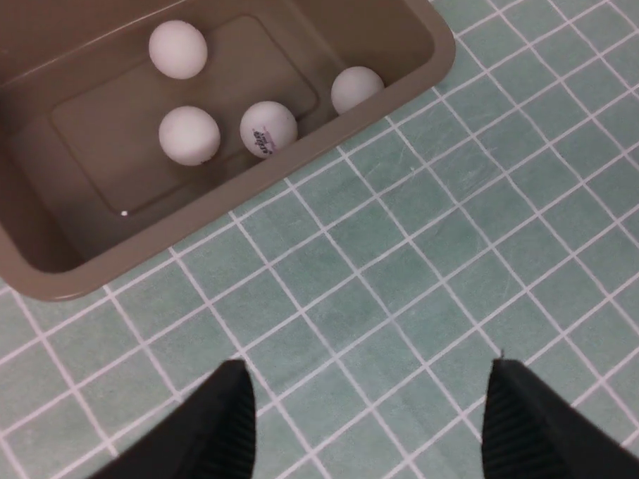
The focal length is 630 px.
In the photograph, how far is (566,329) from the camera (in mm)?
443

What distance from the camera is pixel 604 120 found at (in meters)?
0.51

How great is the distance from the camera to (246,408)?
105 millimetres

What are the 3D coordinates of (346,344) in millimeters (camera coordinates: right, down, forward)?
(18, 71, 426)

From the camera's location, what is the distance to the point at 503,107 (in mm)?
509

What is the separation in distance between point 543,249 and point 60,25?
1.276 ft

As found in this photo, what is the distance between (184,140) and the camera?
433 mm

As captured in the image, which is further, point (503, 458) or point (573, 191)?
point (573, 191)

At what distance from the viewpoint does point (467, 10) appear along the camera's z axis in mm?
543

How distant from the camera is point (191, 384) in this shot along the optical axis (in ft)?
1.34

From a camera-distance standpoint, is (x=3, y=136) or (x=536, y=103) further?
(x=536, y=103)

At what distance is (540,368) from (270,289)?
19.4 cm

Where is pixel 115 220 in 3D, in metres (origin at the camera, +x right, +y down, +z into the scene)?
(-0.138, -0.013, 0.443)

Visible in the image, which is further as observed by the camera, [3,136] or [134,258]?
[3,136]

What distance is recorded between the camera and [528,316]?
1.459ft

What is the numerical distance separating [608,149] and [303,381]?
1.009 ft

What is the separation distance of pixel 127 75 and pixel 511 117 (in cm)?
29.9

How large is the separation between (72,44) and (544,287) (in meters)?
0.39

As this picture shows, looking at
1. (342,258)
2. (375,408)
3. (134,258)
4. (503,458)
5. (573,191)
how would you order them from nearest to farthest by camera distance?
(503,458) → (134,258) → (375,408) → (342,258) → (573,191)

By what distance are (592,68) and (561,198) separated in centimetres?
13.3

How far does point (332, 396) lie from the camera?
0.41m

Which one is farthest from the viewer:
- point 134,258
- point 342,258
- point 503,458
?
point 342,258

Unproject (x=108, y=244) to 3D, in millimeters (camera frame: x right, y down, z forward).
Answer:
(-141, 4, 435)
